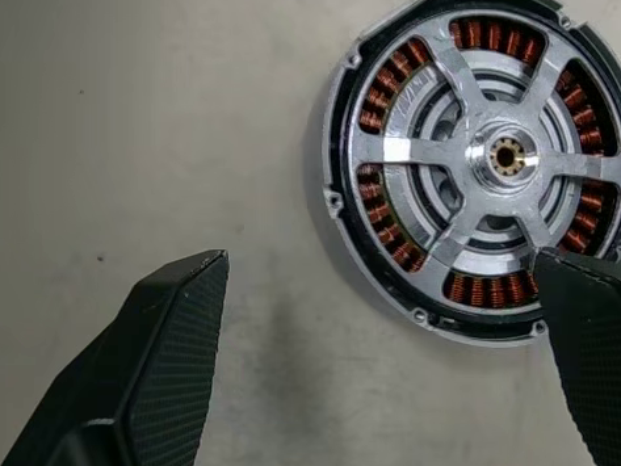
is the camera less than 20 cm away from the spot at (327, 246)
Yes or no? yes
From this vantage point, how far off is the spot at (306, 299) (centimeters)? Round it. 14 cm
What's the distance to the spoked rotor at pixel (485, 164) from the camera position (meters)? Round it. 0.13 m
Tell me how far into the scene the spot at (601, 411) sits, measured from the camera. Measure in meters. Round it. 0.08 m
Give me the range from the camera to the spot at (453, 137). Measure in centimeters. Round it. 13 cm
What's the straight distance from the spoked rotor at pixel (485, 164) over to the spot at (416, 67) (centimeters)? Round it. 3 cm
